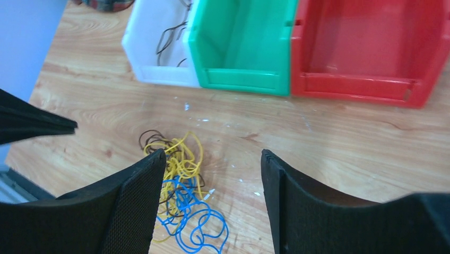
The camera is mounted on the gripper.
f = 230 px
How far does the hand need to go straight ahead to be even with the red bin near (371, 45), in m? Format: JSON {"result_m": 0.157}
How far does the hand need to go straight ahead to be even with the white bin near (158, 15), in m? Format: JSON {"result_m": 0.293}
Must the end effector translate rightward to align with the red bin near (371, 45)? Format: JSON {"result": true}
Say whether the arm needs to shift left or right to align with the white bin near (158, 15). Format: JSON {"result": "left"}
